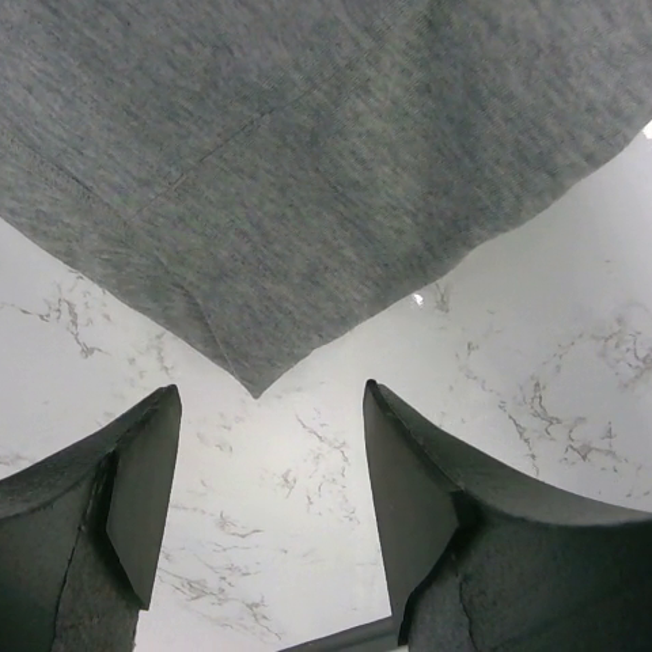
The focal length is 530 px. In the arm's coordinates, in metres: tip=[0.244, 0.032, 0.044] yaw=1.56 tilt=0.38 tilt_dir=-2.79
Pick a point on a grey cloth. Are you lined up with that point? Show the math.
Grey cloth: pixel (262, 169)
Where the gripper would land: (286, 325)
Gap right in the picture ≈ -0.007 m
Gap up in the picture ≈ 0.053 m
Picture right, in the arm's axes = (cos(yaw), sin(yaw)) = (cos(1.56), sin(1.56)) = (0.011, 1.000)
Picture up, in the arm's axes = (-sin(yaw), cos(yaw)) = (-1.000, 0.011)
Move = gap right · picture right + gap up · picture up = -0.007 · (0.011, 1.000) + 0.053 · (-1.000, 0.011) = (-0.053, -0.006) m
New position = tip + move = (0.244, 0.032) + (-0.053, -0.006) = (0.191, 0.026) m
Length of the move = √((-0.053)² + (-0.006)²) = 0.053 m
Lined up (within 0.02 m)? 0.053 ≥ 0.02, so no
